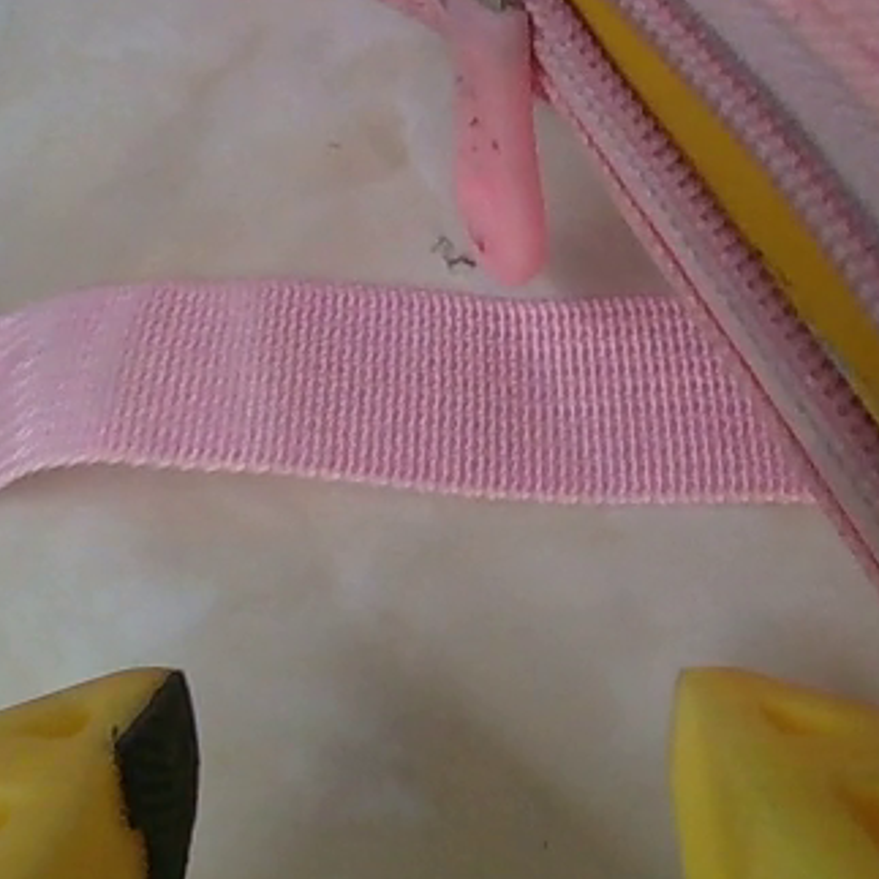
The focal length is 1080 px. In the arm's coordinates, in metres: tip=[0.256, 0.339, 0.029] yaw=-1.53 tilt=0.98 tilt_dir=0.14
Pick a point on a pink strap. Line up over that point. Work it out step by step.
Pink strap: at (289, 387)
Spot straight below the gripper: (454, 752)
Offset right in the image ≈ -0.019 m
Offset up in the image ≈ 0.042 m
Image right, in the arm's axes = (cos(yaw), sin(yaw)) = (cos(-1.53), sin(-1.53)) = (0.041, -0.999)
Image up, in the arm's axes = (-sin(yaw), cos(yaw)) = (0.999, 0.041)
Move = offset right × image right + offset up × image up = -0.019 × (0.041, -0.999) + 0.042 × (0.999, 0.041) = (0.041, 0.021) m
Target = tip + move = (0.256, 0.339) + (0.041, 0.021) = (0.297, 0.360) m
Distance to move = √(0.041² + 0.021²) = 0.046 m
Lined up before the move (within 0.02 m)? 0.046 ≥ 0.02, so no
